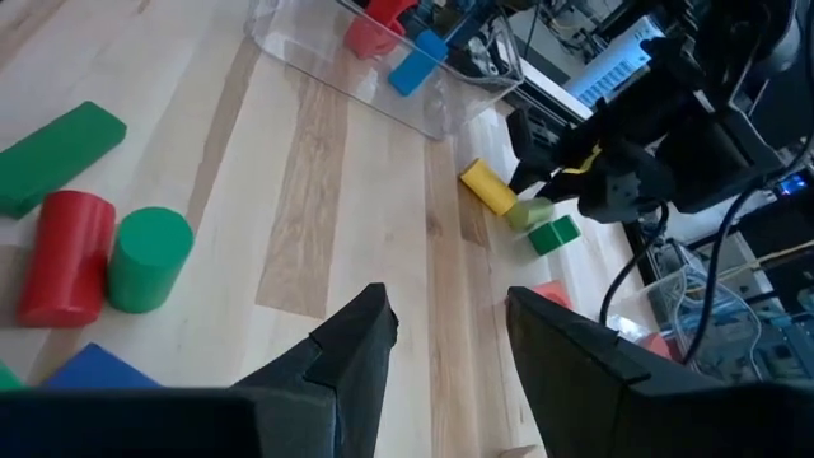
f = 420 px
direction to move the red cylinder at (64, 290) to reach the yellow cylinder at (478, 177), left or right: right
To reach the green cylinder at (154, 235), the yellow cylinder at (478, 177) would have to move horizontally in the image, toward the left.
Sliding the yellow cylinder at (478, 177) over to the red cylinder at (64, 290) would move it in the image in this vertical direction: down.
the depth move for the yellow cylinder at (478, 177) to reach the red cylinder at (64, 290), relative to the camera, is closer
